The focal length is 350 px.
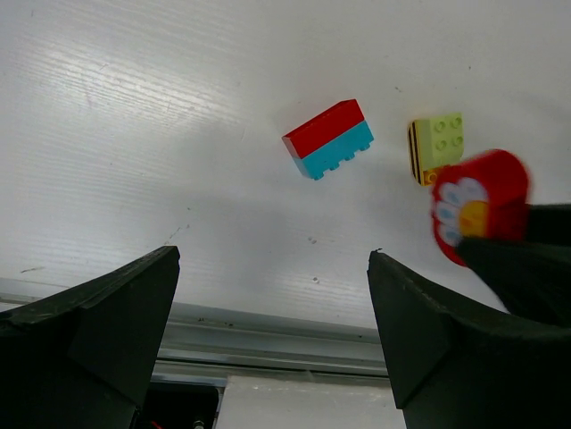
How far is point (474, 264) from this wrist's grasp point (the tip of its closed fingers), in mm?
113

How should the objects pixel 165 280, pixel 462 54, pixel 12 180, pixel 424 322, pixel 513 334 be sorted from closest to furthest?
pixel 513 334 < pixel 424 322 < pixel 165 280 < pixel 12 180 < pixel 462 54

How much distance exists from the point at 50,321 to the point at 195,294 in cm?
26.2

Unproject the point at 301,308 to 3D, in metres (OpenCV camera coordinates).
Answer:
(0.016, 0.092, 0.354)

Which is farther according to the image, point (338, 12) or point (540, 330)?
point (338, 12)

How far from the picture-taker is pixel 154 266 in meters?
0.124

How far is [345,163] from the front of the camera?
0.327 metres

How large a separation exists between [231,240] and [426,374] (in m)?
0.249

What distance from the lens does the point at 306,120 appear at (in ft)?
1.016

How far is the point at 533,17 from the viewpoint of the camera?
1.101 ft

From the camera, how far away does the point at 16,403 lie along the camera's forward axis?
0.065 m

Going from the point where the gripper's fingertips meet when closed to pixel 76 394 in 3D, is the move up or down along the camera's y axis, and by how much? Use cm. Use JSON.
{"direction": "down", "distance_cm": 2.4}

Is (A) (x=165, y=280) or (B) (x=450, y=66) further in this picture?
(B) (x=450, y=66)

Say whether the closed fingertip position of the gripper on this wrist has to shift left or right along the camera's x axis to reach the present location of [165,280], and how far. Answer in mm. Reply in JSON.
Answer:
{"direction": "left", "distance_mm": 41}

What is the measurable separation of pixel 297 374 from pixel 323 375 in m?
0.032

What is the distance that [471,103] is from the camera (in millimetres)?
342

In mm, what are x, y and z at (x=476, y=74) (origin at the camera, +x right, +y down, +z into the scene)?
(185, -138, 336)

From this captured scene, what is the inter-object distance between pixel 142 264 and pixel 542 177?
428 millimetres

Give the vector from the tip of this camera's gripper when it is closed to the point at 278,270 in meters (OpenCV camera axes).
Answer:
(0.000, 0.034, 0.188)

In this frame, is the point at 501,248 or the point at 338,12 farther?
the point at 338,12

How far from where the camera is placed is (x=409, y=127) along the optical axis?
0.330 metres

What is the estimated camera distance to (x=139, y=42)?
0.267m

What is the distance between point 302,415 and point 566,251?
31.9cm

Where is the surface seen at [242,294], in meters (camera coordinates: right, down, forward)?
(-0.041, 0.073, 0.336)

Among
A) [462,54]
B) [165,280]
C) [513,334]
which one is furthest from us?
[462,54]

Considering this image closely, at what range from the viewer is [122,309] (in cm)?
10.0

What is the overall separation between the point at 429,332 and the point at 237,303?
0.887ft
